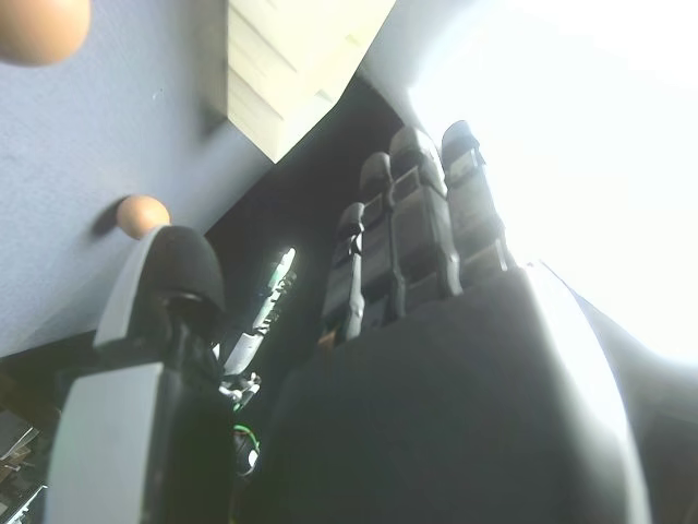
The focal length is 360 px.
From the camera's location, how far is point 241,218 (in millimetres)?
925

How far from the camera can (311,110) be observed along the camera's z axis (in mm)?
433

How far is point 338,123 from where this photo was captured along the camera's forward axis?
2.676 feet

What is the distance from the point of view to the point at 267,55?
0.26 metres

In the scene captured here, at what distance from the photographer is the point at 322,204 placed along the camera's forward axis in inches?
34.40

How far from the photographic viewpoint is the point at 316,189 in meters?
0.87

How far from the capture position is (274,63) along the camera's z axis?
0.27 meters

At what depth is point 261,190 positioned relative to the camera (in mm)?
897
